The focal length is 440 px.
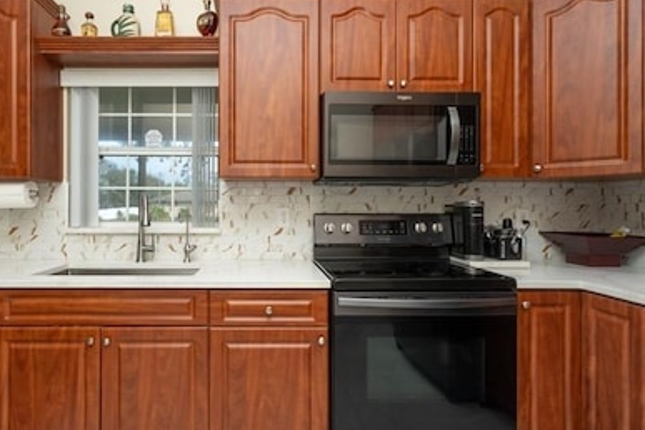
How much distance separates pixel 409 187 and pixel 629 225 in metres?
1.14

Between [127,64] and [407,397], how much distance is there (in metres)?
2.12

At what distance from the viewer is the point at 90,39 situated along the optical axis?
6.76 ft

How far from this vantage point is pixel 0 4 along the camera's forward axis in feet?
6.33

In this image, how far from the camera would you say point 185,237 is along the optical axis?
2.40 m

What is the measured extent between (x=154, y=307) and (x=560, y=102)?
207 centimetres

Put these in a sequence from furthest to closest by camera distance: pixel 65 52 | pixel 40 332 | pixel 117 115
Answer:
1. pixel 117 115
2. pixel 65 52
3. pixel 40 332

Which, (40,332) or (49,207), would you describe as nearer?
(40,332)

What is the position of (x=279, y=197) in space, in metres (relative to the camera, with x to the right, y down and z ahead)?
(-0.26, -0.10, 2.47)

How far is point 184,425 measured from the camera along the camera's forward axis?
1788 millimetres

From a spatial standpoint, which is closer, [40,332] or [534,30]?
[40,332]

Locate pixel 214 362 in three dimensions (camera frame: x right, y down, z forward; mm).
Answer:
(-457, 608, 1794)

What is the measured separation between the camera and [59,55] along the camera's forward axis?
6.88ft

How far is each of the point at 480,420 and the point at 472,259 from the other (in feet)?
2.40

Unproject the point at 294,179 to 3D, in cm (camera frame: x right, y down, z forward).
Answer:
(-16, -19, 229)

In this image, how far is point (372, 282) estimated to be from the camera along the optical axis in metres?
1.84

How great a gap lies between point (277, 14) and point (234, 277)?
1.27 meters

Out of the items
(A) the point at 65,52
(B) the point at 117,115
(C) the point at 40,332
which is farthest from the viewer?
(B) the point at 117,115

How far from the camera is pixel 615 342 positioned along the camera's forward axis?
1.81m

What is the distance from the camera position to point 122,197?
2.47 meters

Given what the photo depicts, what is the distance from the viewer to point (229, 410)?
180cm

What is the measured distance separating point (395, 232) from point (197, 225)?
43.7 inches
